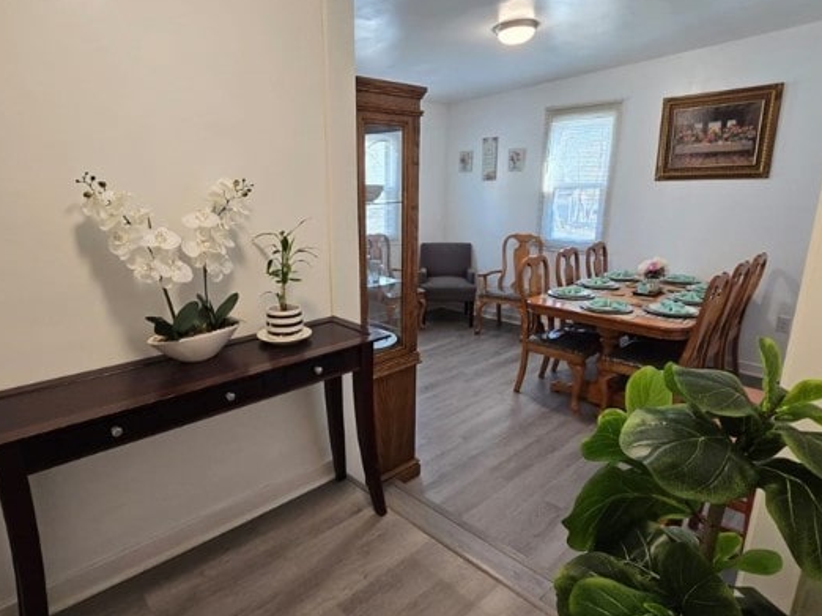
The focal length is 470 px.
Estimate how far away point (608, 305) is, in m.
2.87
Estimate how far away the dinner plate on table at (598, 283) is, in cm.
350.6
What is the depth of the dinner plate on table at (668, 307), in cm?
273.4
